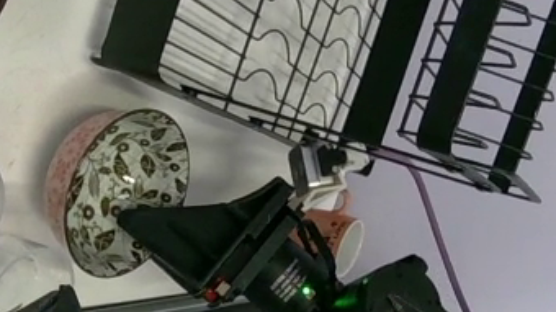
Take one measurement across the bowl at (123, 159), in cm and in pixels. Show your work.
Real size ≈ 11.4 cm
Edge pixels: (117, 111), (117, 275)
Apparent size = 275 − 111 = 164 px
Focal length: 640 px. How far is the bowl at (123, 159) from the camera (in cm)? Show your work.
Distance = focal length × real size ÷ apparent size = 640 × 11.4 ÷ 164 = 44.5 cm
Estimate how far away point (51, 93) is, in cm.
41.2
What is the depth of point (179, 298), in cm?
63.4
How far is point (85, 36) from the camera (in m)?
0.42
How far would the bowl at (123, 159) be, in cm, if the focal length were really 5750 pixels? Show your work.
Distance = focal length × real size ÷ apparent size = 5750 × 11.4 ÷ 164 = 399.7 cm
